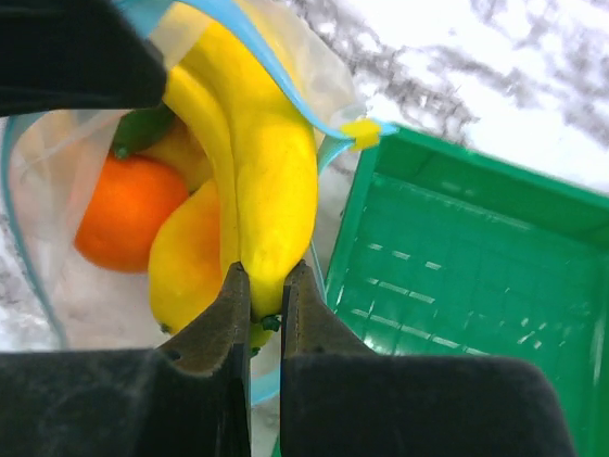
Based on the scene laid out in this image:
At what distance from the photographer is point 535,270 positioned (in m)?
0.352

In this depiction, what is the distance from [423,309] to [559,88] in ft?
0.850

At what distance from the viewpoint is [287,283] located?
0.405 feet

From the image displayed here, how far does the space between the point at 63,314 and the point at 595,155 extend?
46.9cm

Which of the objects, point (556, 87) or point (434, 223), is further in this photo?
point (556, 87)

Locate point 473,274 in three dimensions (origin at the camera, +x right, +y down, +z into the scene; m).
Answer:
(0.136, 0.037, 0.345)

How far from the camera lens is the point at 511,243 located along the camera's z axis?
14.00 inches

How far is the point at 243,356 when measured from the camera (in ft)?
0.276

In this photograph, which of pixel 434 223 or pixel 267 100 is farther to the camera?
pixel 434 223

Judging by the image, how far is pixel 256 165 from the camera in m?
0.141

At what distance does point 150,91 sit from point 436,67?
0.343m

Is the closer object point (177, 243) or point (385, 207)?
point (177, 243)

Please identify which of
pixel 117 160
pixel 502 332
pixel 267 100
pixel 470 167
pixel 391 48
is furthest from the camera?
pixel 391 48

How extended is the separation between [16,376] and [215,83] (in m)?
0.143

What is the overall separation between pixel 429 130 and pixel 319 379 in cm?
37.4

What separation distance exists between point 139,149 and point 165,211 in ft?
0.130

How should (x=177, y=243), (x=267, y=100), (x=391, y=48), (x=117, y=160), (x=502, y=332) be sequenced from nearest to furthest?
(x=267, y=100)
(x=177, y=243)
(x=117, y=160)
(x=502, y=332)
(x=391, y=48)

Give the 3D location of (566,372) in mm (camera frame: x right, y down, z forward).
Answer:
(202, 112, 332)

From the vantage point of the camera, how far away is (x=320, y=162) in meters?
0.170

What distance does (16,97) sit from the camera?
95mm

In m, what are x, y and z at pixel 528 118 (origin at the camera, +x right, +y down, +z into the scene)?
(0.207, -0.101, 0.392)

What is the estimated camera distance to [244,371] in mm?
84

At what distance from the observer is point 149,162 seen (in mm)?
249
